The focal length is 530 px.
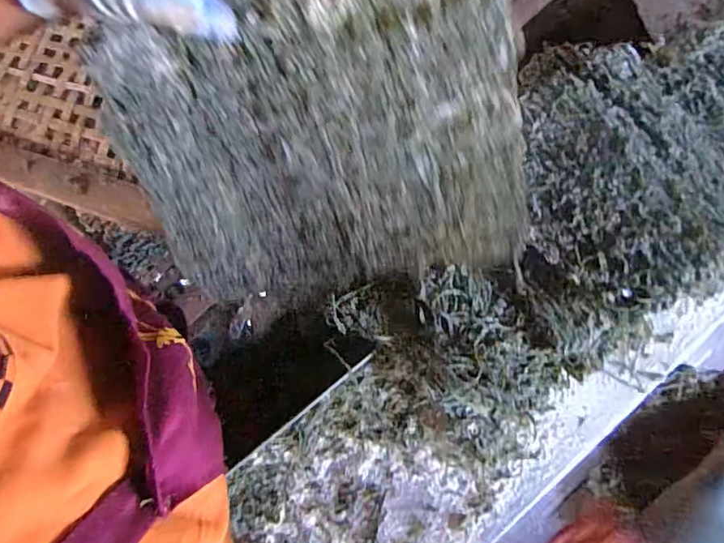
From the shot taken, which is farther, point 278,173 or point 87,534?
point 278,173

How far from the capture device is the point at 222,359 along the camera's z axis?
55.6 centimetres

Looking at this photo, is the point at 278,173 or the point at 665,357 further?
the point at 665,357

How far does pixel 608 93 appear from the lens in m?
0.506

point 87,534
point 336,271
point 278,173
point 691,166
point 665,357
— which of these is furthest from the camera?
point 665,357

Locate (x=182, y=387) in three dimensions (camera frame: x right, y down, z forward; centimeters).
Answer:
(-11.4, 7.3, 32.6)

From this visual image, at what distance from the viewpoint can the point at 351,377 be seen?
55.3 centimetres

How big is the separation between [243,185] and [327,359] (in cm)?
25.8

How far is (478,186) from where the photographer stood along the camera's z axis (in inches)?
13.82

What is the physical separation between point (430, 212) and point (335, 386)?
0.251 meters

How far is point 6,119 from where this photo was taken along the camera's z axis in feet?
1.754

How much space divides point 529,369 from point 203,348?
331 millimetres

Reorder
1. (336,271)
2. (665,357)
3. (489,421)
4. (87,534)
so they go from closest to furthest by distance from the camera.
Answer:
(87,534)
(336,271)
(489,421)
(665,357)

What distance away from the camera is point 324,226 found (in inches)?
14.87

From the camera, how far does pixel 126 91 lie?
31.4cm

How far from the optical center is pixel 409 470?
0.546 metres

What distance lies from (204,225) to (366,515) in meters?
0.338

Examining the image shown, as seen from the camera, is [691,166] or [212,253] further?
[691,166]

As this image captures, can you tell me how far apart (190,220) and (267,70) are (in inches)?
4.74

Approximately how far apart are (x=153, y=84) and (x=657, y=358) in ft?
1.893

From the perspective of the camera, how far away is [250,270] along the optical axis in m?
0.400

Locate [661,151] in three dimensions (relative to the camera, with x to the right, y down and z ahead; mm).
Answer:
(257, -105, 487)

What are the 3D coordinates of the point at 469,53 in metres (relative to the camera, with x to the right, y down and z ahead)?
(0.057, -0.119, 0.296)
